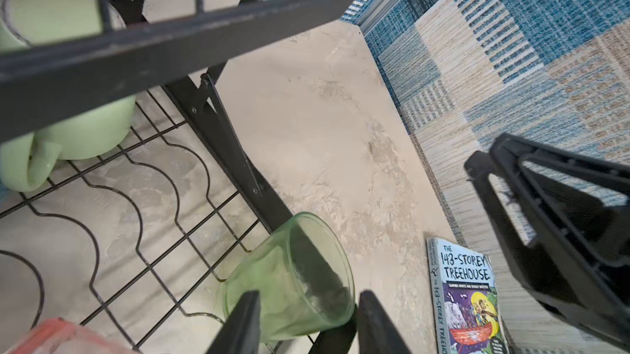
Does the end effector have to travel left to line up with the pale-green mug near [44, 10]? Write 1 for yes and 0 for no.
1
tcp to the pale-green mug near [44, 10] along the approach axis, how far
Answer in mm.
113 millimeters
